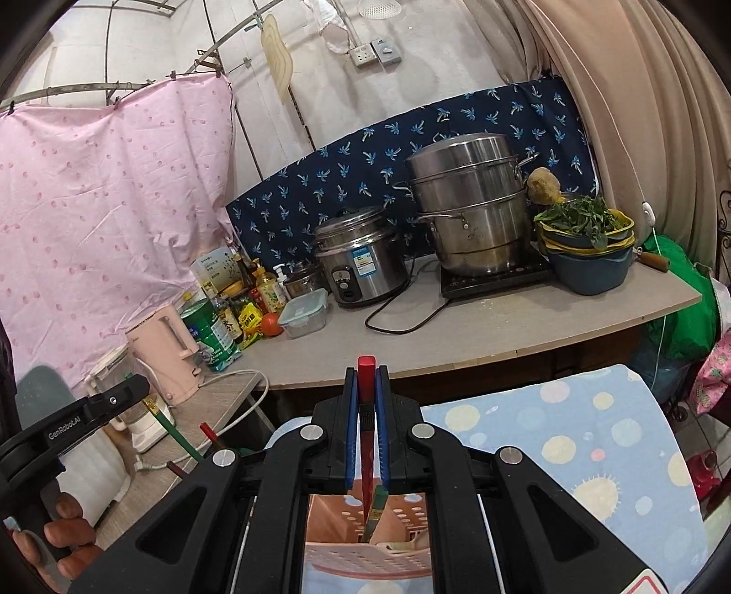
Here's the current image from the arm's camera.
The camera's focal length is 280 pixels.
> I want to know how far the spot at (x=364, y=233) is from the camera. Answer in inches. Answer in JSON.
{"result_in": 29.6}
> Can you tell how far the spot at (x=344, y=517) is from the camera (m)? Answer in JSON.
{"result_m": 0.233}
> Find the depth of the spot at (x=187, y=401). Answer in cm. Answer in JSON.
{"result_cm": 60.4}
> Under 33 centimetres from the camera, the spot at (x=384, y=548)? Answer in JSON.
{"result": true}
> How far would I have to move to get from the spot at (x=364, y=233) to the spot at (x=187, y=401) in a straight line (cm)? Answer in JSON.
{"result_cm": 66.1}
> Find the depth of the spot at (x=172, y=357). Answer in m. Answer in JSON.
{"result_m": 0.603}
